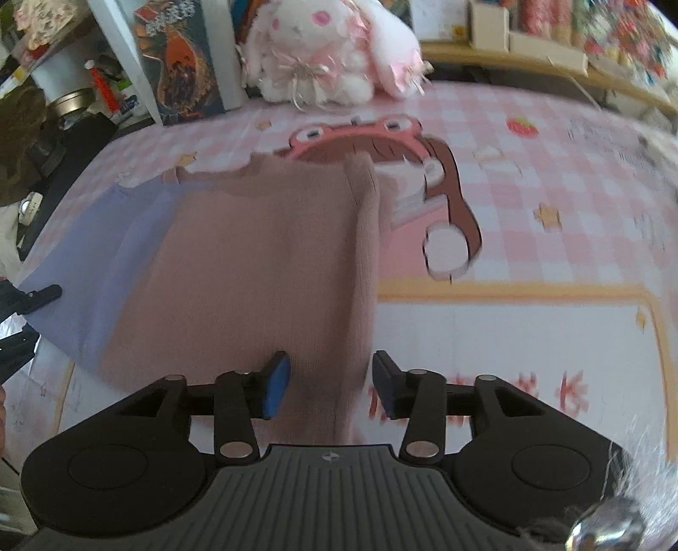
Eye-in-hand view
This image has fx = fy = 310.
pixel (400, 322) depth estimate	0.19 m
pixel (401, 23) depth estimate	0.26 m
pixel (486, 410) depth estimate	0.07 m
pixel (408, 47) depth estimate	0.28 m
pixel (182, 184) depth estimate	0.30 m
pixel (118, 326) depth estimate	0.19 m
